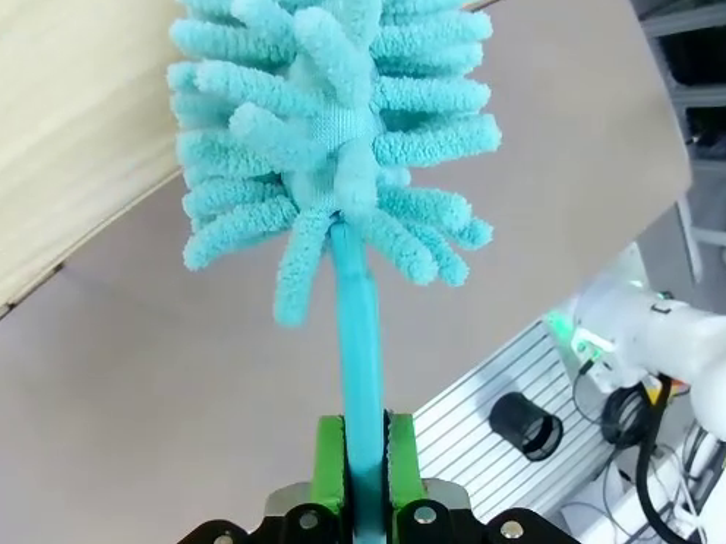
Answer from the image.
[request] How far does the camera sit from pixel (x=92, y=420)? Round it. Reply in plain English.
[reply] The depth is 20 in.
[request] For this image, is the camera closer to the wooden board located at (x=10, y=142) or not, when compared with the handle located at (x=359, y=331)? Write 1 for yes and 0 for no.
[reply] 0
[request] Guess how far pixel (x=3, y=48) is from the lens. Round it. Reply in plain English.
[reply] Approximately 16 in.
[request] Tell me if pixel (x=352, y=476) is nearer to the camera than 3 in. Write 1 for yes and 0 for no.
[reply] 0
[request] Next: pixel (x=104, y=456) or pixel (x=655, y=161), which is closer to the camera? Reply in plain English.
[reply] Looks like pixel (x=104, y=456).
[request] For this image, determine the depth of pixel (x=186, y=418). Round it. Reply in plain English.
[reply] That's 21 in.
